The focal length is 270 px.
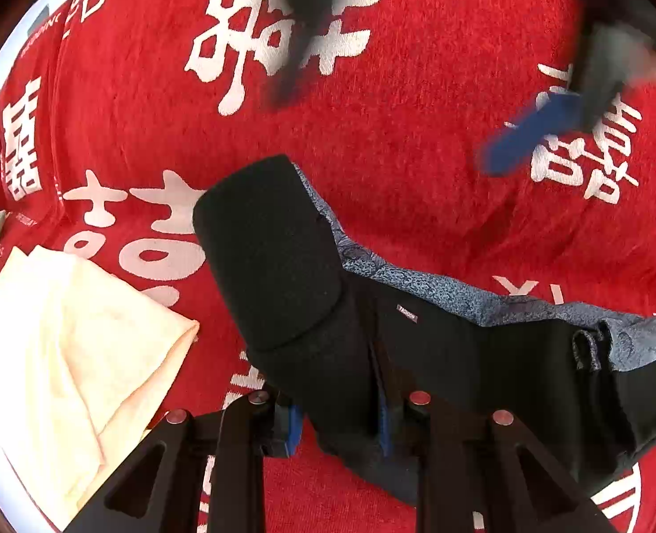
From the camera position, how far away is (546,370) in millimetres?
169

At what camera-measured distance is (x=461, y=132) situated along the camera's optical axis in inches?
8.10

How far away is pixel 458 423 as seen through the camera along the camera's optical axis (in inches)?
2.41

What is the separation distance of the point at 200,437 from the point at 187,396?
5.63 inches

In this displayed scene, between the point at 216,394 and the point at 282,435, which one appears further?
the point at 216,394

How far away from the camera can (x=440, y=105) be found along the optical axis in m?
0.198

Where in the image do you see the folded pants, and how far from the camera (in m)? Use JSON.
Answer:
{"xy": [293, 282], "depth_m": 0.066}

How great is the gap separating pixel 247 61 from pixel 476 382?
1.164 ft

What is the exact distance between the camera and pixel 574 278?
25.5 cm

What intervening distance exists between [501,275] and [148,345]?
379 millimetres

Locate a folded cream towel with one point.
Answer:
(62, 335)

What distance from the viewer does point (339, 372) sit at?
7.5 centimetres

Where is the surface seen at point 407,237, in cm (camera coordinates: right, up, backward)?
(8.6, 3.2, -28.9)

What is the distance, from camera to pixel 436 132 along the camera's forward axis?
212 mm

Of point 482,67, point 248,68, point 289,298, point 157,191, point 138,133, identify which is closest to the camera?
point 289,298

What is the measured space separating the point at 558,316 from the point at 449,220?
0.155 metres

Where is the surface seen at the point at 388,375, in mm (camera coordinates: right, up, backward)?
(20, -37, -85)

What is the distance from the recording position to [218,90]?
8.65 inches

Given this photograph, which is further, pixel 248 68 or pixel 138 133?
pixel 138 133
